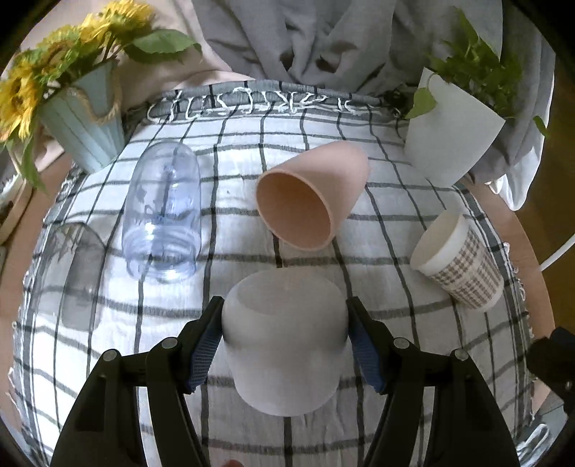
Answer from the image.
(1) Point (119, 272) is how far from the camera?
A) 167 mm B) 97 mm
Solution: A
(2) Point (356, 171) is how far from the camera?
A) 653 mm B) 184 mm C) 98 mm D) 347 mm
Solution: B
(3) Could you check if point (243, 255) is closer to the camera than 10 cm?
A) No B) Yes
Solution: A
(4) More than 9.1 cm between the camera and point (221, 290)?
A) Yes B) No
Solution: A
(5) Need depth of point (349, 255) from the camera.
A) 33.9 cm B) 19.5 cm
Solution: B
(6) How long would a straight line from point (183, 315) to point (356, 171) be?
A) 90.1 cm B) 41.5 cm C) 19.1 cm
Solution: C
